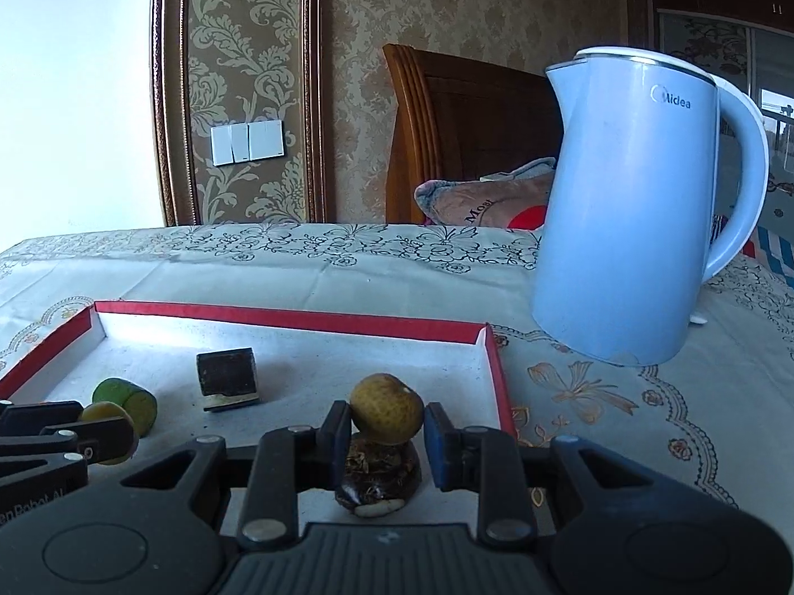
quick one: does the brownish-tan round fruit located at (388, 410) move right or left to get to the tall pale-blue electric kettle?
Right.
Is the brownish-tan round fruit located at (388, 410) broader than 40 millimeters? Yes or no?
No.
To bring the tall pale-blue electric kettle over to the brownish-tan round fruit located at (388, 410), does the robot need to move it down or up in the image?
Down.
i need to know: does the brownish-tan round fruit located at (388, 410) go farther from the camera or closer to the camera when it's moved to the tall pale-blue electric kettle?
Farther.
